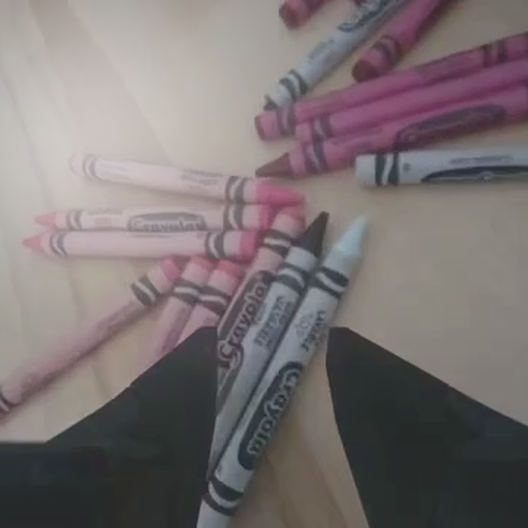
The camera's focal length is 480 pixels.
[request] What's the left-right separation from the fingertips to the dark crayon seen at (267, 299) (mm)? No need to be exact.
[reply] left 1
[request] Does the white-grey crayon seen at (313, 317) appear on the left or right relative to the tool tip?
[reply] right
